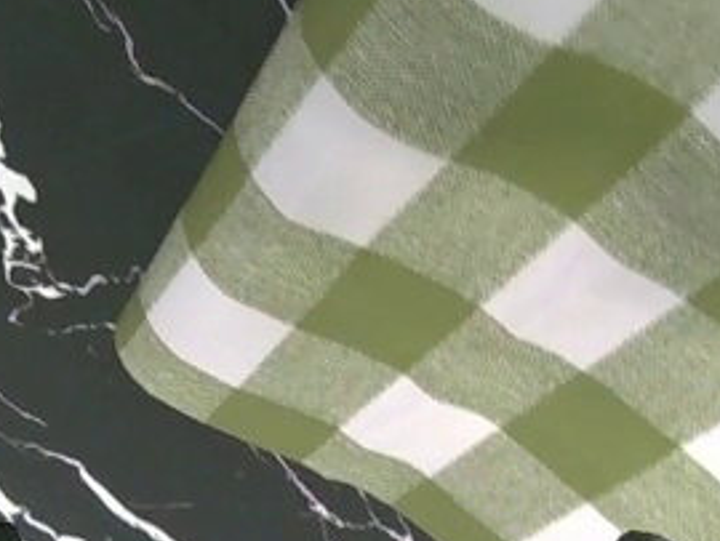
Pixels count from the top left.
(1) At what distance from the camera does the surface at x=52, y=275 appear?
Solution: ~241 mm
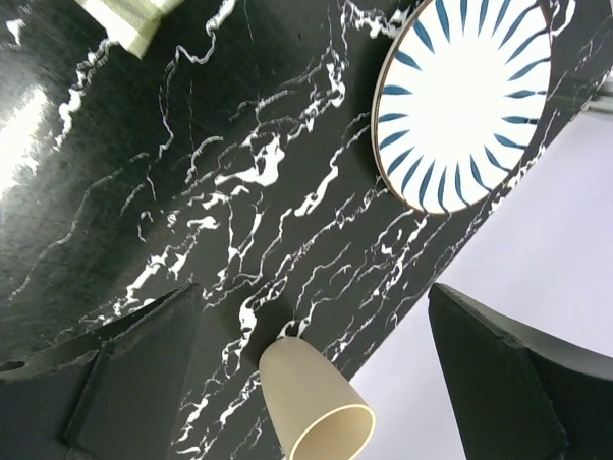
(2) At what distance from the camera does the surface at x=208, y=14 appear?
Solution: ~248 mm
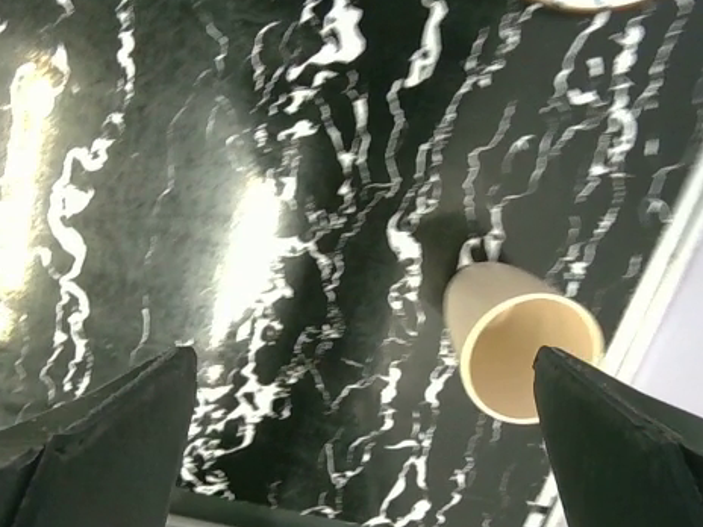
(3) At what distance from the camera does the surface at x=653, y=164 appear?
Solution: ~404 mm
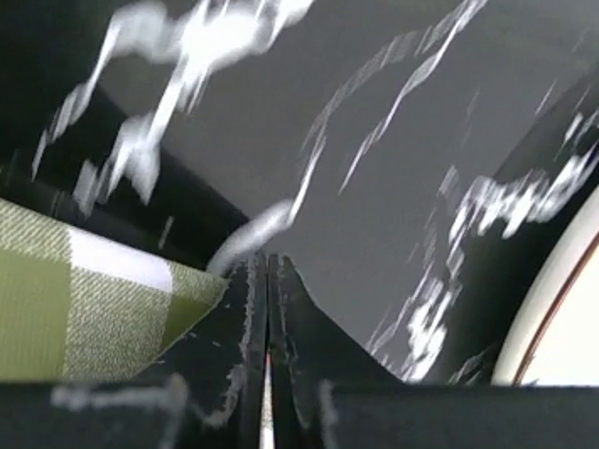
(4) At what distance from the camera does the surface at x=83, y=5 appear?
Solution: ~101 mm
